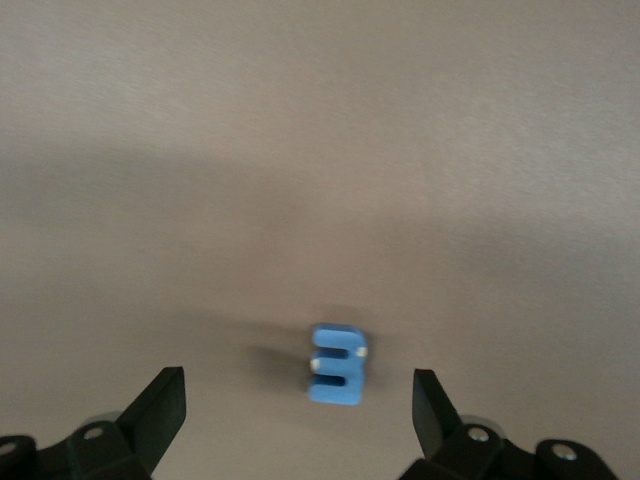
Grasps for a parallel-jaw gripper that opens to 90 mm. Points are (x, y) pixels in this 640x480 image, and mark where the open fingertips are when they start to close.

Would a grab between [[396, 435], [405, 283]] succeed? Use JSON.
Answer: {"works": false, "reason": "misses"}

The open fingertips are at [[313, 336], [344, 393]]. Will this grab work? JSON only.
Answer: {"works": false, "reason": "too_narrow"}

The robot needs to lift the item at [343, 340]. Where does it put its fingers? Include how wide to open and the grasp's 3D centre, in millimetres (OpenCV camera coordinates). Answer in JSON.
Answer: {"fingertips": [[310, 302], [359, 418]], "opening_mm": 62, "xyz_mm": [6, 55, 180]}

